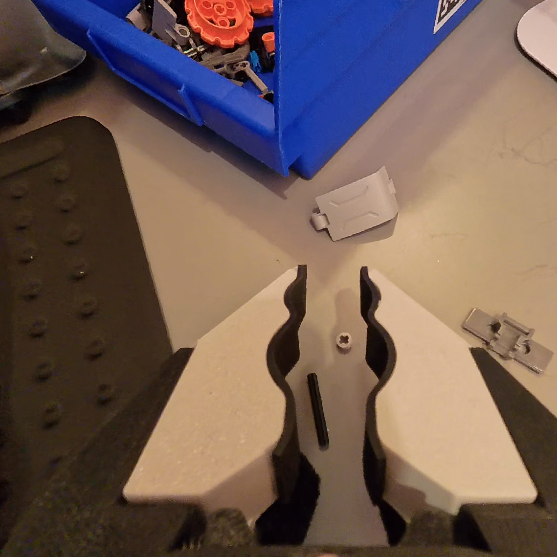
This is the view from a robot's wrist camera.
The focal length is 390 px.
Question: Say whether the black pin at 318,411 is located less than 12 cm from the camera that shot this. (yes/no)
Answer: No.

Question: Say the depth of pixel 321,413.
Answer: 17 cm.

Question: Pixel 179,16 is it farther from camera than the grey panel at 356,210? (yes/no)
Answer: Yes.

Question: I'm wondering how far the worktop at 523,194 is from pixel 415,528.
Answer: 19 cm.

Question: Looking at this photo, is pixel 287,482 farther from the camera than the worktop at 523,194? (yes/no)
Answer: No.

